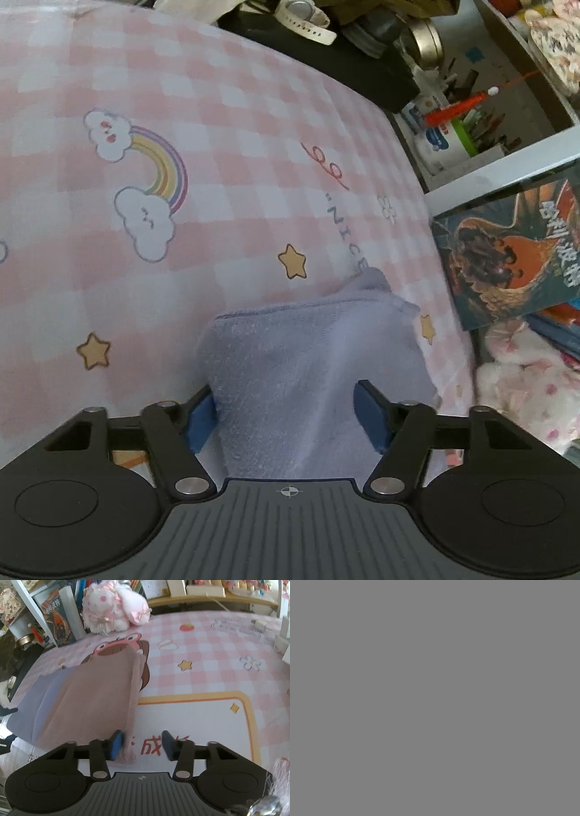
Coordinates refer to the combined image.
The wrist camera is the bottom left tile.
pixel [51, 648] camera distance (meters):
0.584
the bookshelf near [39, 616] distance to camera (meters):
0.403
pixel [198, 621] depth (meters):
0.312
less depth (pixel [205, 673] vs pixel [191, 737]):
pixel [191, 737]
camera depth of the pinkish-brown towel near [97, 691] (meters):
0.209
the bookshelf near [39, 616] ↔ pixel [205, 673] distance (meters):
0.669
